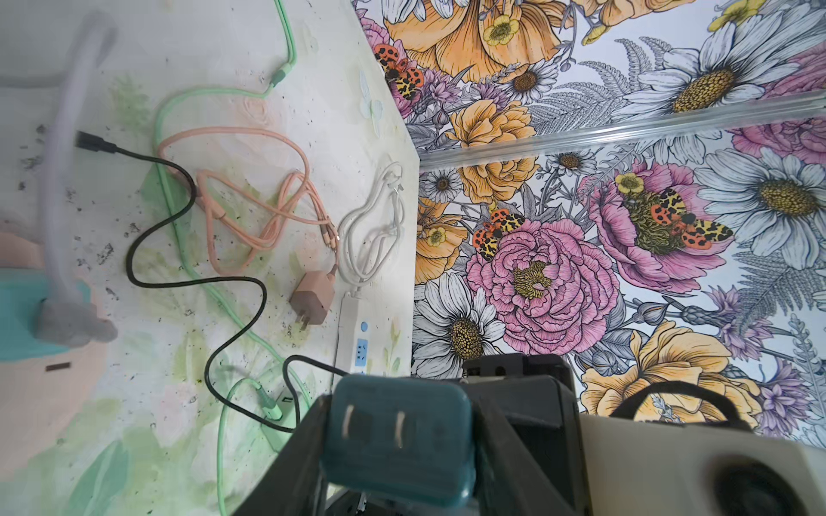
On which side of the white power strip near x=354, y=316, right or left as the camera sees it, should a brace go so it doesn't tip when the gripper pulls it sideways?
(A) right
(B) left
A
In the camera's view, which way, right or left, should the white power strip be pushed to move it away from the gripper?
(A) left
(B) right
A
